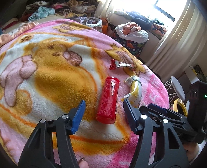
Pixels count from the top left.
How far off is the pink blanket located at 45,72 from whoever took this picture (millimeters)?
138 mm, roughly.

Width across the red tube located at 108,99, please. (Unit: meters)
Something like 0.030 m.

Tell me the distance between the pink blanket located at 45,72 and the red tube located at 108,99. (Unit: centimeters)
roughly 14.3 cm

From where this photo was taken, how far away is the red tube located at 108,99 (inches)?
Somewhere near 5.0 in.

